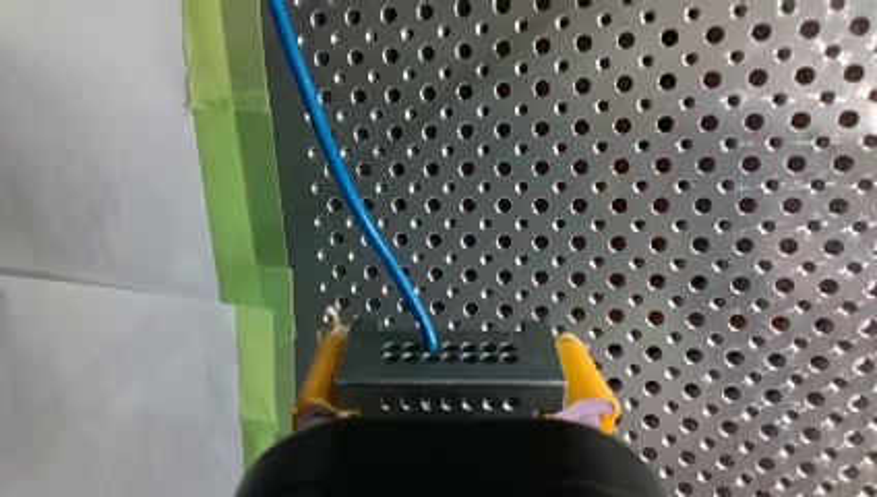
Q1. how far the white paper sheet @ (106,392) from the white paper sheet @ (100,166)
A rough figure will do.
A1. About 17 cm apart.

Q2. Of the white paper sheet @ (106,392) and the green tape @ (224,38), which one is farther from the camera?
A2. The white paper sheet is more distant.

